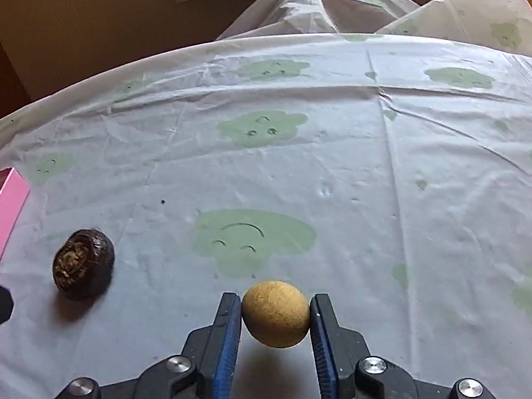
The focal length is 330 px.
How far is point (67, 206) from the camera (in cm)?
22.2
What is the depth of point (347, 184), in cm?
18.9
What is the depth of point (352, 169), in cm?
19.6
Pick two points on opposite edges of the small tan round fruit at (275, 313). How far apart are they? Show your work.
True size ≈ 2.4 cm
Opposite edges: (274, 347), (277, 280)
Size in the image = √((277 - 274)² + (347 - 280)²) = 67 px
